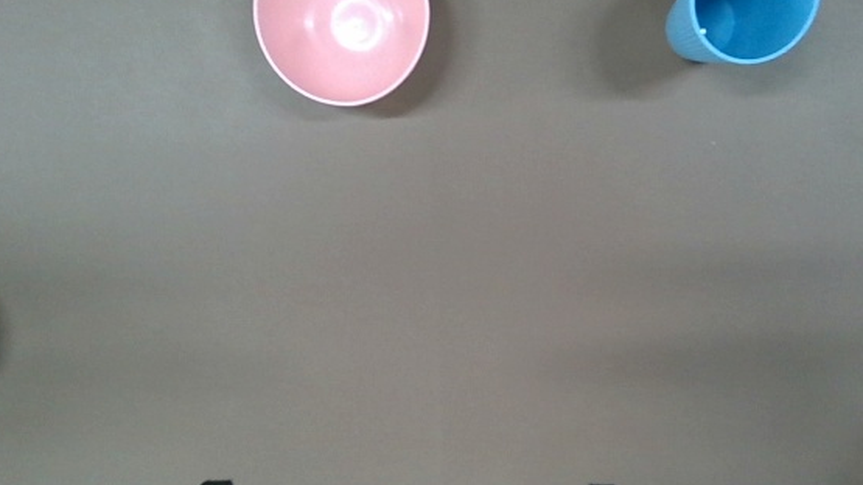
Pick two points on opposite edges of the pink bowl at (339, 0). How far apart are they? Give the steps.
Physical size ≈ 13.5 cm
Opposite edges: (254, 10), (428, 10)
Size in the image = 428 − 254 = 174 px
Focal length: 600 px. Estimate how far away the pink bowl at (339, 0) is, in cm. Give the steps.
Distance = focal length × physical size ÷ size in the image = 600 × 13.5 ÷ 174 = 46.6 cm
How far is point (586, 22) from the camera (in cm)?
49.7
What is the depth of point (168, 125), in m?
0.54
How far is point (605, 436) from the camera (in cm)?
57.9
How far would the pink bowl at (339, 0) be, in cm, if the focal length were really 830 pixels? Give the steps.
Distance = focal length × physical size ÷ size in the image = 830 × 13.5 ÷ 174 = 64.4 cm
